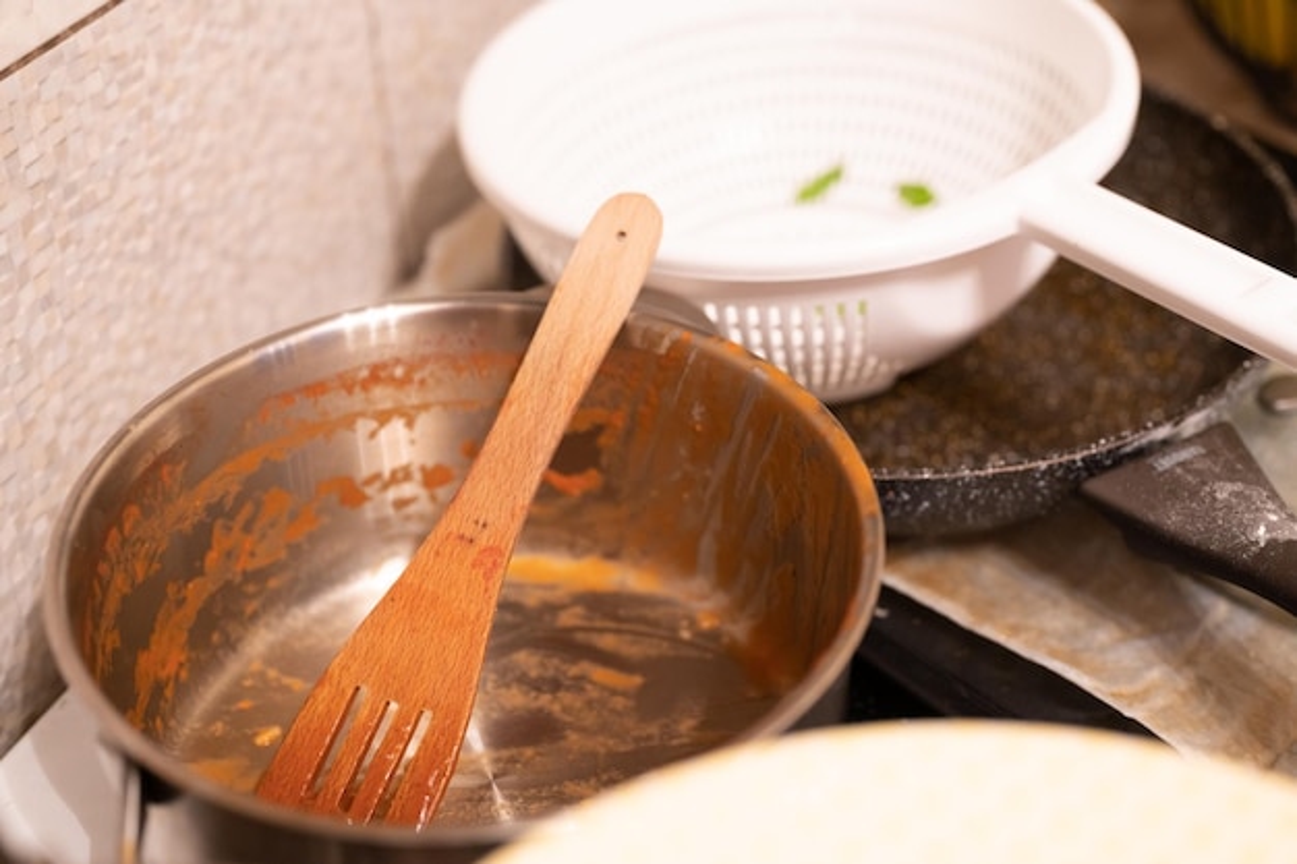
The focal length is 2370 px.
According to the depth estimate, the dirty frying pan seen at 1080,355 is 95.4 centimeters from the camera.
